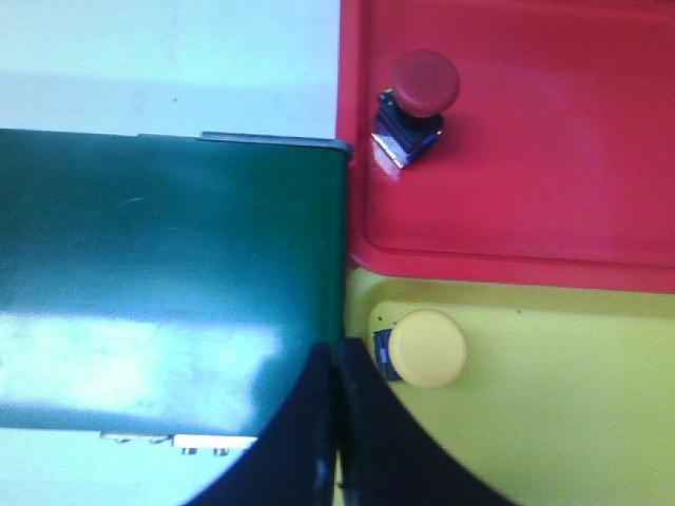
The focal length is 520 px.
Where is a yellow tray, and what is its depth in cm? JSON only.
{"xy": [559, 408], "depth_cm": 31.8}
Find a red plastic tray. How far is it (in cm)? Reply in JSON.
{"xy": [544, 185], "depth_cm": 35.5}
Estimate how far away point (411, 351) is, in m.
0.249
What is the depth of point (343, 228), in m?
0.274
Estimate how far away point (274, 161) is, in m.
0.275
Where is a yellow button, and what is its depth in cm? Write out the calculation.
Location: (427, 345)
Endpoints: (427, 310), (427, 387)
Size in pixels = 387 - 310 = 77 px
True size ≈ 3.6 cm
Distance = focal length * true size / size in pixels = 520 * 3.6 / 77 = 24.3 cm
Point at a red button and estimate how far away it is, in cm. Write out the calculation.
Location: (425, 79)
Endpoints: (415, 50), (436, 113)
Size in pixels = sqrt((436 - 415)^2 + (113 - 50)^2) = 66 px
True size ≈ 3.9 cm
Distance = focal length * true size / size in pixels = 520 * 3.9 / 66 = 30.7 cm
